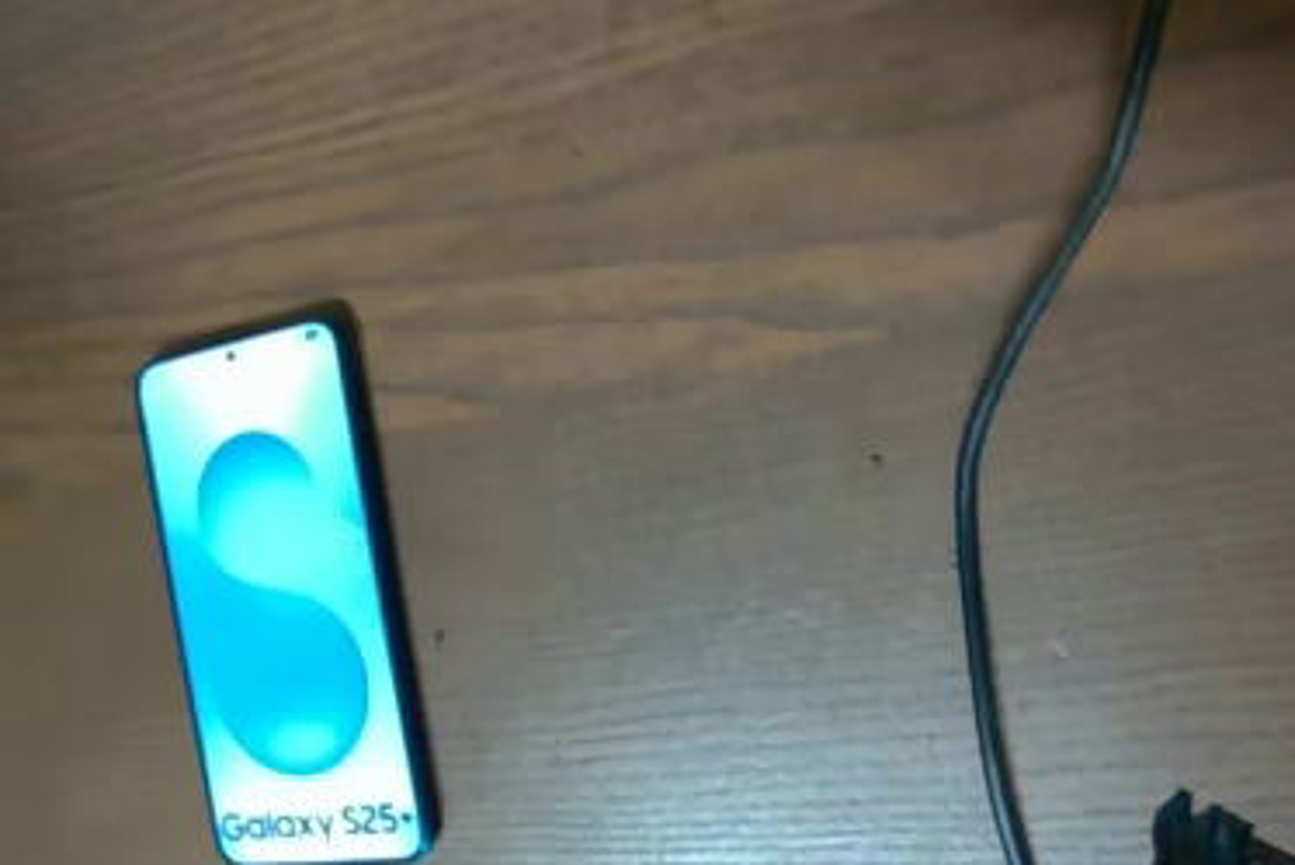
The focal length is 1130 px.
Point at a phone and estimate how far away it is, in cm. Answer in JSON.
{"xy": [258, 432], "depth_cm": 32.7}
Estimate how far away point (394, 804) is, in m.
0.322
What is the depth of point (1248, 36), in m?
0.242
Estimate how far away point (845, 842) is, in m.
0.286
